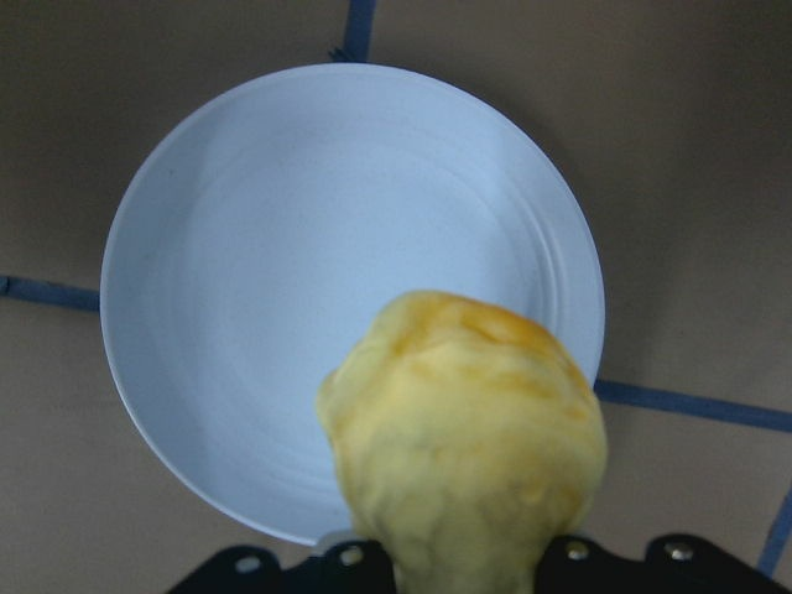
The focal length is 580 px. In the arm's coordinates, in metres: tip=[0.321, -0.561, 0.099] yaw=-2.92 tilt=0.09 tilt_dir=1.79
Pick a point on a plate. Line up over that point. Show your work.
Plate: pixel (326, 191)
Spot straight below the gripper: (440, 504)
Gap right in the image ≈ -0.040 m
Gap up in the image ≈ 0.085 m
Image right, in the arm's axes = (cos(yaw), sin(yaw)) = (cos(-2.92), sin(-2.92)) = (-0.976, -0.220)
Image up, in the arm's axes = (-sin(yaw), cos(yaw)) = (0.220, -0.976)
Move = gap right * image right + gap up * image up = -0.040 * (-0.976, -0.220) + 0.085 * (0.220, -0.976) = (0.058, -0.074) m
New position = tip + move = (0.321, -0.561) + (0.058, -0.074) = (0.379, -0.635) m
Length of the move = sqrt(0.058^2 + (-0.074)^2) = 0.094 m
Lined up before moving (within 0.02 m)? 0.094 >= 0.02, so no
